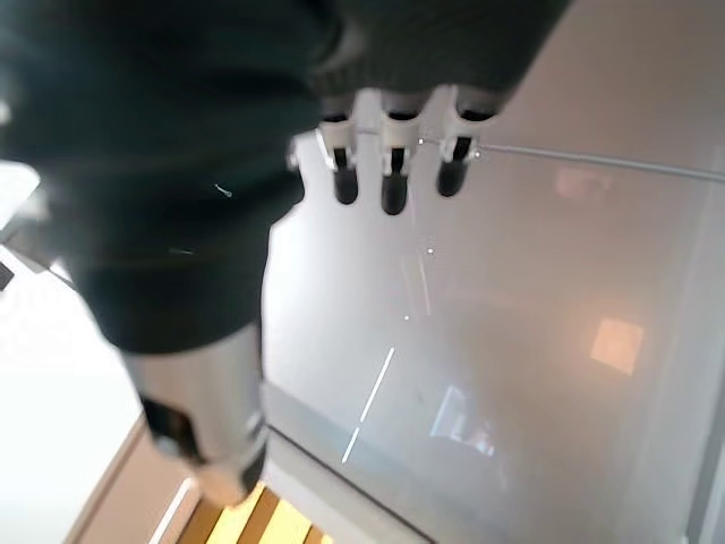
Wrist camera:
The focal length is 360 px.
<question>Is it more than 0.11 m from the camera to the point at column 189, row 389?
A: Yes
B: No</question>
<answer>B</answer>
<question>The point at column 392, row 202 nearer to the lens than the point at column 248, row 277?
A: No
B: Yes</question>
<answer>A</answer>
<question>From this vantage point, how far off is the point at column 253, row 311?
A: 0.068 m
B: 0.020 m
C: 0.037 m
D: 0.011 m</question>
<answer>A</answer>
<question>How far back from the lens is the point at column 500, row 96?
A: 0.048 m
B: 0.028 m
C: 0.080 m
D: 0.017 m</question>
<answer>C</answer>
<question>What's the range from the camera to the point at column 450, row 69?
A: 0.067 m
B: 0.010 m
C: 0.035 m
D: 0.018 m</question>
<answer>A</answer>
<question>What's the distance from my viewpoint to the point at column 164, row 396?
A: 0.041 m
B: 0.069 m
C: 0.024 m</question>
<answer>B</answer>
